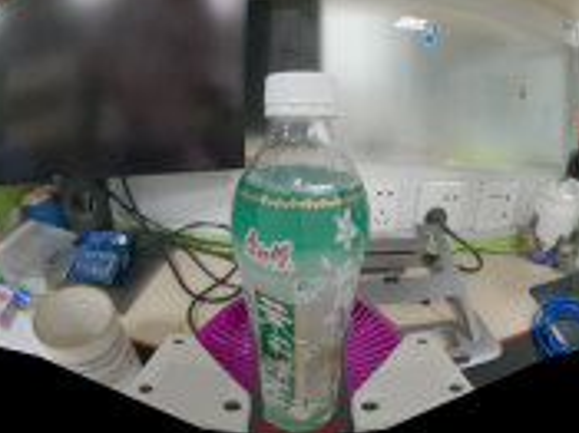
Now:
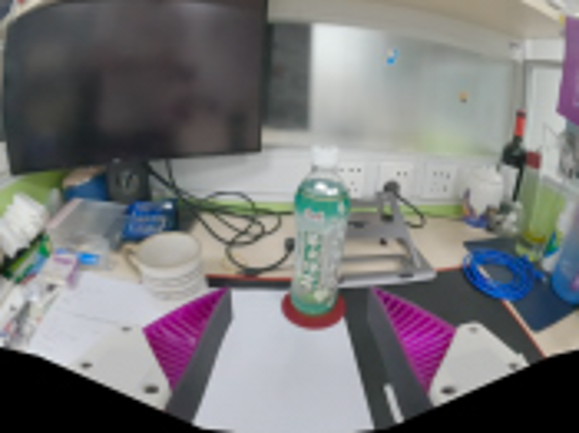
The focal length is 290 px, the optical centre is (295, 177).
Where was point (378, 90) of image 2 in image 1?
[414, 82]
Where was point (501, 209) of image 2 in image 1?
[571, 239]
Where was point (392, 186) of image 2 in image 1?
[437, 216]
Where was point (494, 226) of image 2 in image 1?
[561, 261]
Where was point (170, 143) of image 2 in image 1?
[120, 155]
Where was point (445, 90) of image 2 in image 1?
[498, 83]
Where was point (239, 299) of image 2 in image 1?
hidden
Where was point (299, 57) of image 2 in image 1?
[303, 38]
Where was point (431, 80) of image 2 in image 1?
[481, 69]
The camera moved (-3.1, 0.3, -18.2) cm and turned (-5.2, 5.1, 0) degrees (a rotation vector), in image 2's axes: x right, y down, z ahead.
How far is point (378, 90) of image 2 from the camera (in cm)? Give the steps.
Same point in image 1: (414, 82)
Lens distortion: too large to triangulate
Depth ≈ 58.1 cm
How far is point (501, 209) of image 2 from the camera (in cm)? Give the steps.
Same point in image 1: (571, 239)
Lens distortion: too large to triangulate
Depth ≈ 52.4 cm
